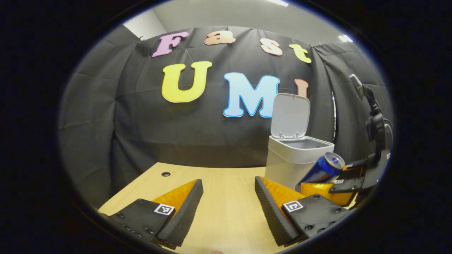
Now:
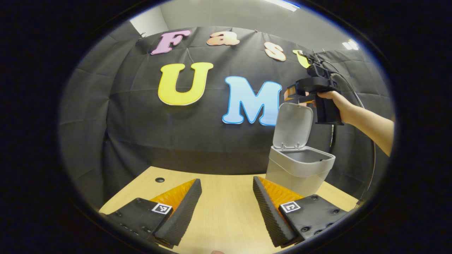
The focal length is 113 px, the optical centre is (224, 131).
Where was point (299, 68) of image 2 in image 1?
[296, 62]
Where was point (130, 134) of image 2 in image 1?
[136, 132]
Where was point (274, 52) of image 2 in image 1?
[271, 47]
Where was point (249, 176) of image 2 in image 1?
[251, 169]
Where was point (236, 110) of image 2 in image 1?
[236, 104]
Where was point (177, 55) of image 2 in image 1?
[177, 56]
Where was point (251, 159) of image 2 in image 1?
[253, 152]
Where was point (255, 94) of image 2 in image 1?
[254, 88]
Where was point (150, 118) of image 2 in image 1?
[155, 115]
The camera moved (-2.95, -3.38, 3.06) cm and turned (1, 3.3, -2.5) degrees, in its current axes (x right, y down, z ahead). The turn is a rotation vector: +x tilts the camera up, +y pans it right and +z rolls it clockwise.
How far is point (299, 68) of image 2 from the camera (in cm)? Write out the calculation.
In image 1: (296, 62)
Lens distortion: too large to triangulate
Depth by eye ≈ 73.9 cm
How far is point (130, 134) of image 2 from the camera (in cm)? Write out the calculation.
In image 1: (136, 132)
Lens distortion: too large to triangulate
Depth by eye ≈ 56.6 cm
